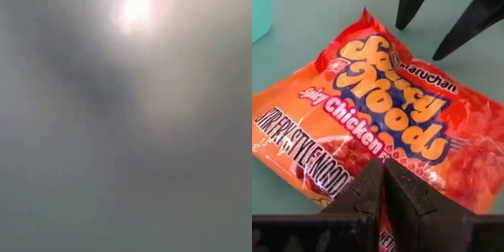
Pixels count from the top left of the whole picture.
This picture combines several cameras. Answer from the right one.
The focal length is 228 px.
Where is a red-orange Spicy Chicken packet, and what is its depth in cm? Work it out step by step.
Location: (381, 136)
Edges: (293, 73), (491, 206)
Span in pixels = √((491 - 293)² + (206 - 73)²) = 239 px
Actual span ≈ 12.3 cm
Depth = focal length × actual span / span in pixels = 228 × 12.3 / 239 = 11.7 cm
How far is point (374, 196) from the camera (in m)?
0.07
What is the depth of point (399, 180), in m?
0.08
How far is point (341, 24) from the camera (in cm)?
20.0
